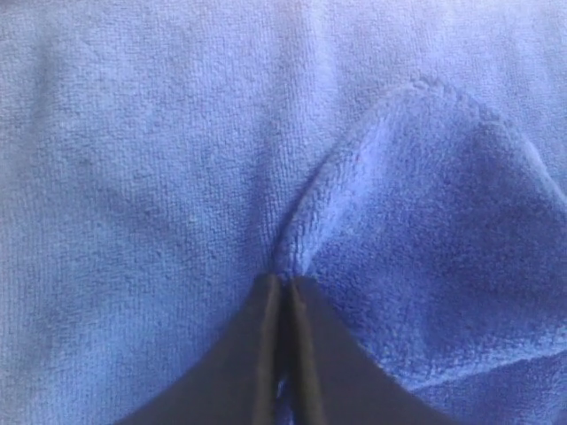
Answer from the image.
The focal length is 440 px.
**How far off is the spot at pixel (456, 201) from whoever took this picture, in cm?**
14.3 centimetres

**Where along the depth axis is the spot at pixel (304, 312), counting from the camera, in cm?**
9.4 centimetres

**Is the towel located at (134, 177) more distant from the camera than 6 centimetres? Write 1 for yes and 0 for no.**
1

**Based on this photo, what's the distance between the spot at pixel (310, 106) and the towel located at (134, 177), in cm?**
5.8 centimetres

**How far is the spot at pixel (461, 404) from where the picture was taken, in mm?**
124 millimetres

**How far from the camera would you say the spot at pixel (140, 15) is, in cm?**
13.9 centimetres

